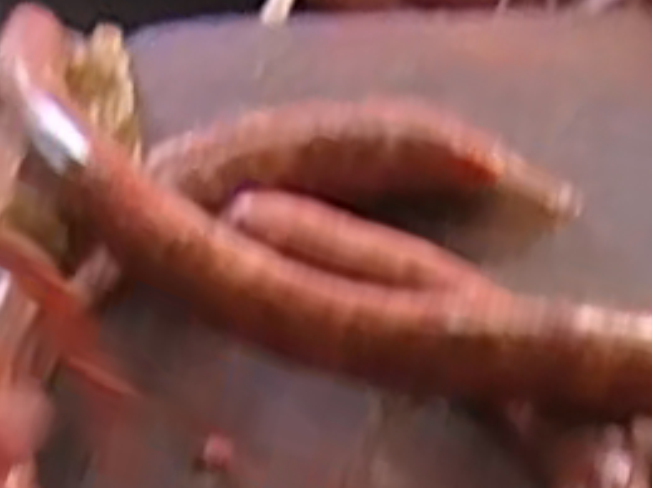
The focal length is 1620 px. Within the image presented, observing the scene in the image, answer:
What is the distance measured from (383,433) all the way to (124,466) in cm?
6.6

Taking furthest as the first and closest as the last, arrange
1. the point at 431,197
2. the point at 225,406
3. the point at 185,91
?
the point at 185,91, the point at 431,197, the point at 225,406

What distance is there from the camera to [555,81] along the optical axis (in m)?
0.516

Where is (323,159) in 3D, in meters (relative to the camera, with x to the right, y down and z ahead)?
(-0.001, -0.024, 0.460)

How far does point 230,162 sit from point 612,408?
5.34 inches

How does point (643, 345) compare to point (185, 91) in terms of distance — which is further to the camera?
point (185, 91)

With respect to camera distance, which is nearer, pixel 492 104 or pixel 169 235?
pixel 169 235

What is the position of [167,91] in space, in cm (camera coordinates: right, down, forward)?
(-5.0, -4.8, 51.8)

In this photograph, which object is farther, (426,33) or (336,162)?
(426,33)

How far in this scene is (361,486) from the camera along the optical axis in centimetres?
39.6

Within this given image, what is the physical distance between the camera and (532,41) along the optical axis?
0.535 metres

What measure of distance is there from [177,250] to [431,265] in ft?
0.235

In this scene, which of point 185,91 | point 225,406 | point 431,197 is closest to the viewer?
point 225,406

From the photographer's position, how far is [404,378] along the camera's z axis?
380 mm

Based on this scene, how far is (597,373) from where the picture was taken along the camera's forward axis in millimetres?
374

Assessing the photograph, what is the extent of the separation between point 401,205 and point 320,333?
10.1 centimetres

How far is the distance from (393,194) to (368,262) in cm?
4.7

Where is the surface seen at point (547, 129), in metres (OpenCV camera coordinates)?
(0.068, -0.035, 0.497)

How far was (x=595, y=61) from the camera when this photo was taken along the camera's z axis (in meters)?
0.524

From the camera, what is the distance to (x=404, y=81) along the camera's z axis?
0.517m

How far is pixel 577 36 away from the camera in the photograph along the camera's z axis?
53.8 centimetres

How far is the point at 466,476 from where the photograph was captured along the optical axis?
397 millimetres

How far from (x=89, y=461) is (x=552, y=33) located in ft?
0.760
